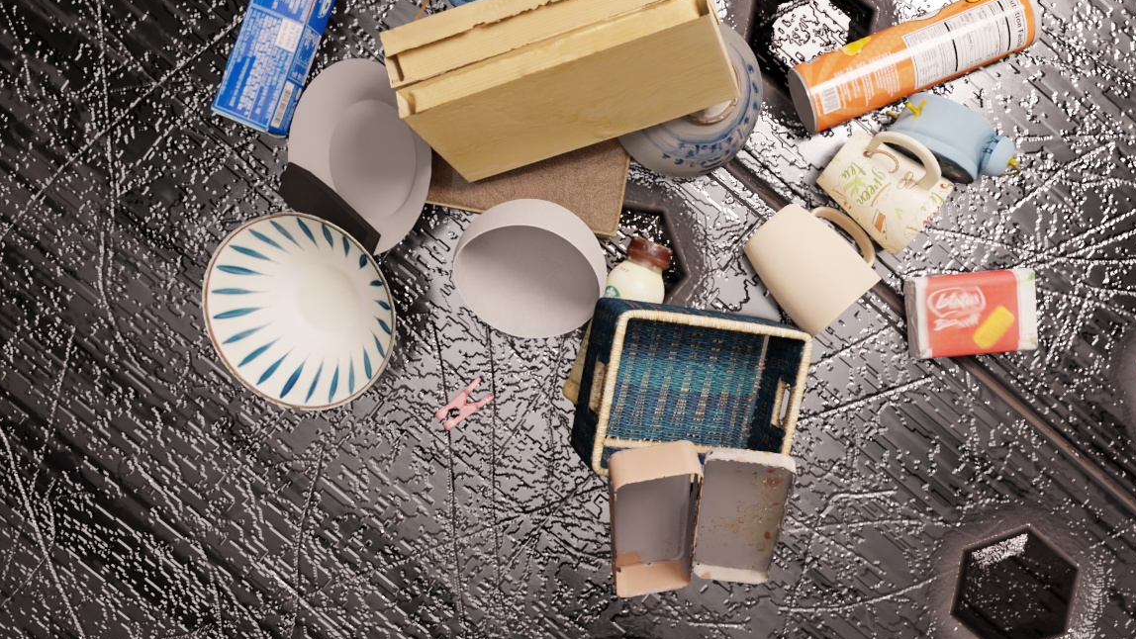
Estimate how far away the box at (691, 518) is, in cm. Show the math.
Opposite edges: (609, 490), (791, 490)
Real span ≈ 15.7 cm
Span in pixels = 791 - 609 = 182 px
Focal length ≈ 910 px
Distance from the camera = focal length * real span / span in pixels = 910 * 15.7 / 182 = 78.5 cm
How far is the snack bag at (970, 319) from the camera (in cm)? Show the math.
Opposite edges: (907, 319), (1036, 308)
Real span ≈ 12.0 cm
Span in pixels = sqrt((1036 - 907)^2 + (319 - 308)^2) = 129 px
Distance from the camera = focal length * real span / span in pixels = 910 * 12.0 / 129 = 84.7 cm
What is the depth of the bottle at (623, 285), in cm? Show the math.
Opposite edges: (641, 236), (573, 403)
Real span ≈ 16.5 cm
Span in pixels = sqrt((641 - 573)^2 + (403 - 236)^2) = 180 px
Distance from the camera = focal length * real span / span in pixels = 910 * 16.5 / 180 = 83.4 cm
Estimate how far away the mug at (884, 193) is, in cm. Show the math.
Opposite edges: (847, 140), (927, 222)
Real span ≈ 10.1 cm
Span in pixels = sqrt((927 - 847)^2 + (222 - 140)^2) = 115 px
Distance from the camera = focal length * real span / span in pixels = 910 * 10.1 / 115 = 79.9 cm
